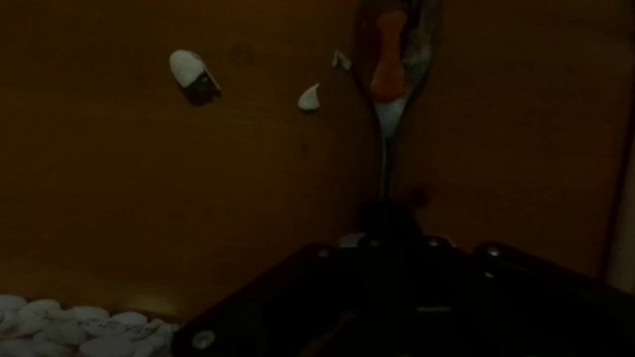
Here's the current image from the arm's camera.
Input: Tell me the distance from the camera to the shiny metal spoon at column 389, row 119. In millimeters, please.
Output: 150 millimetres
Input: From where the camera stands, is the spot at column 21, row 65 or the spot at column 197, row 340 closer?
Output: The spot at column 197, row 340
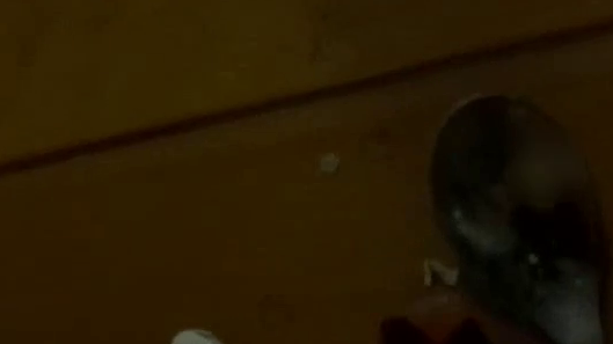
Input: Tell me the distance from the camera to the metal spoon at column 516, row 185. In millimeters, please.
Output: 188 millimetres
